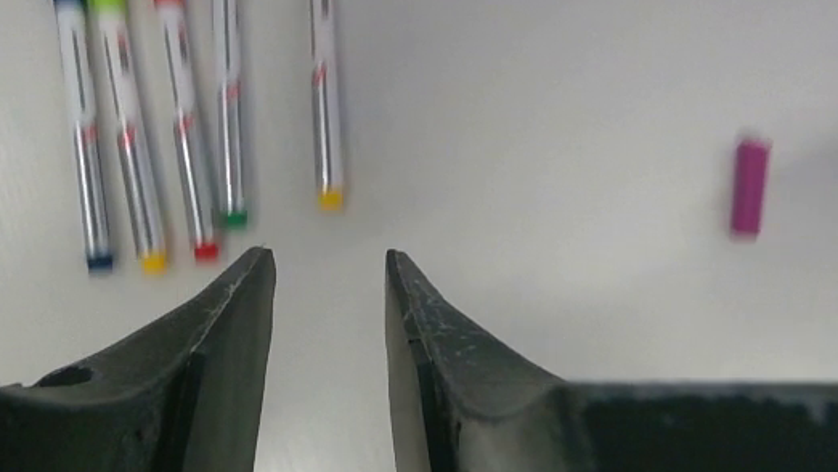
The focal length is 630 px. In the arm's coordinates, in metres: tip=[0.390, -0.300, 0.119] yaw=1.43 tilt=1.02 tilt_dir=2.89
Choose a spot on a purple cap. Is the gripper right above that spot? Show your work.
Purple cap: pixel (750, 187)
Where the gripper would land: (317, 271)
Error right in the image ~ 0.187 m
Error up in the image ~ 0.038 m
Image right, in the arm's axes = (cos(yaw), sin(yaw)) = (cos(1.43), sin(1.43)) = (0.140, 0.990)
Image up, in the arm's axes = (-sin(yaw), cos(yaw)) = (-0.990, 0.140)
Move = error right * image right + error up * image up = 0.187 * (0.140, 0.990) + 0.038 * (-0.990, 0.140) = (-0.011, 0.190) m
New position = tip + move = (0.390, -0.300) + (-0.011, 0.190) = (0.379, -0.110) m
Distance to move = sqrt((-0.011)**2 + 0.190**2) = 0.190 m
Lined up (within 0.02 m)? 0.190 >= 0.02, so no
